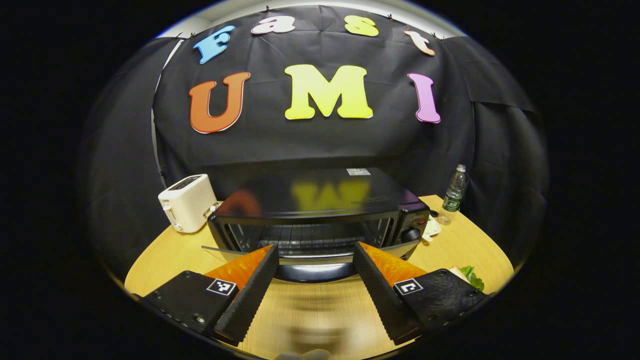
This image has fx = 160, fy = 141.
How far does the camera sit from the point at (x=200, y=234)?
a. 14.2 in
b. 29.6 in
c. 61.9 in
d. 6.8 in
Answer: a.
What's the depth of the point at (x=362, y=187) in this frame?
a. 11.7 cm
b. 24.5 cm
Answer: b.
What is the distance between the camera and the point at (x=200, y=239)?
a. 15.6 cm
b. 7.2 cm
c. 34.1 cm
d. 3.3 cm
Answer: c.
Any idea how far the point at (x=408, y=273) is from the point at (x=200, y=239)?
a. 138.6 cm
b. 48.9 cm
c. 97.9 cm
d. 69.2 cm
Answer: b.
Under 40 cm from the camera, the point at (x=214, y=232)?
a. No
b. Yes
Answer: b.
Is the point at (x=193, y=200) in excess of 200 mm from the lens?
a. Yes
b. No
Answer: a.
